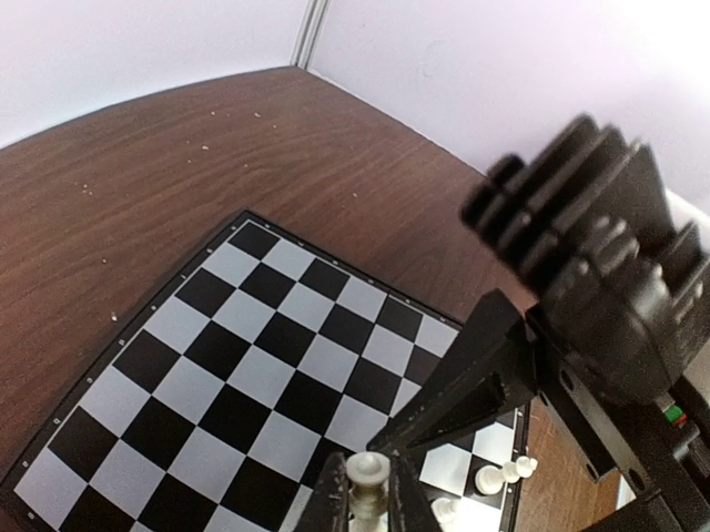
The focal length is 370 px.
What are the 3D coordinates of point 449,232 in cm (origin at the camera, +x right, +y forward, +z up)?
(9.5, 40.9, 5.0)

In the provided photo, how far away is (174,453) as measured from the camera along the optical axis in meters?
0.163

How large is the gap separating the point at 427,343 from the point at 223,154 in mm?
284

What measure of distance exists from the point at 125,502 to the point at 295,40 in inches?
29.08

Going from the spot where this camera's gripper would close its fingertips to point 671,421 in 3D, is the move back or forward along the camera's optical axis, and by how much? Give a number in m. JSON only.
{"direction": "back", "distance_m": 0.020}

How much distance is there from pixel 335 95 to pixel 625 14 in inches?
18.79

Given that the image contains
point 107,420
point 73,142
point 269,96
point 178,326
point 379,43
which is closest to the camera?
point 107,420

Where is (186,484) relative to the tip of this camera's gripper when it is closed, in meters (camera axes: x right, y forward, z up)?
(-0.092, 0.062, -0.053)

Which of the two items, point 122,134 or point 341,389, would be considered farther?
point 122,134

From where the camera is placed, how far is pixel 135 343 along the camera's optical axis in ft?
0.635

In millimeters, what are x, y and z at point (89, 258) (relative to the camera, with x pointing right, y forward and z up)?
(-210, 232, 14)

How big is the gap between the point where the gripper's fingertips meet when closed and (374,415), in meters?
0.131

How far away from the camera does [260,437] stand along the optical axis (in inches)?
7.37

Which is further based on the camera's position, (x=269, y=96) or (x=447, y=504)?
(x=269, y=96)

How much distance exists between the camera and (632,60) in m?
0.380

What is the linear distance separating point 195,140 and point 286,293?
9.36 inches

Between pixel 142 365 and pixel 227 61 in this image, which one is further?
pixel 227 61

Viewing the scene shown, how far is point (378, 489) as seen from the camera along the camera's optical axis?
84mm

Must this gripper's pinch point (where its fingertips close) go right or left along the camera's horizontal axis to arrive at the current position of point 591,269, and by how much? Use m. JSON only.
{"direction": "right", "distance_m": 0.027}

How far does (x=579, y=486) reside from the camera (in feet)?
0.802

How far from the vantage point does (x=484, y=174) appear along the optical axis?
568mm

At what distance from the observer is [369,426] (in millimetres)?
214

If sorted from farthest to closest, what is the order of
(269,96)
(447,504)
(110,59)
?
1. (269,96)
2. (110,59)
3. (447,504)

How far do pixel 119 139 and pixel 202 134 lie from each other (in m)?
0.097

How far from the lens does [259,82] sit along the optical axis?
1.708 feet

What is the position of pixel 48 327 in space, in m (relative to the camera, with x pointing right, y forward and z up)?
(-0.212, 0.187, -0.034)

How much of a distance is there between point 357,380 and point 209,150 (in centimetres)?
29.1
